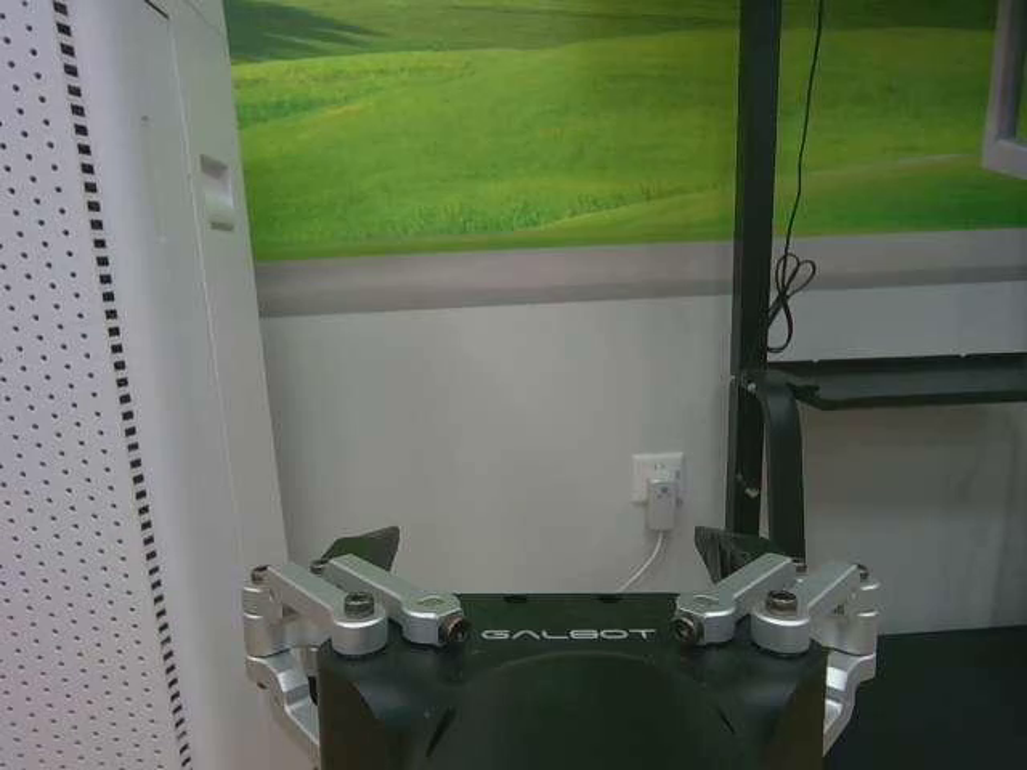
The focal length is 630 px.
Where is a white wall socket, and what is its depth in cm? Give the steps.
Pixel: (665, 466)
Opposite edges: (633, 478), (682, 478)
Size in pixels = 682 - 633 = 49 px
Real size ≈ 8.3 cm
Depth = focal length · real size / size in pixels = 630 · 8.3 / 49 = 106.7 cm
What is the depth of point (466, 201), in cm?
94.9
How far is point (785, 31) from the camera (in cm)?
92.3
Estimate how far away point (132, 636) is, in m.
0.552
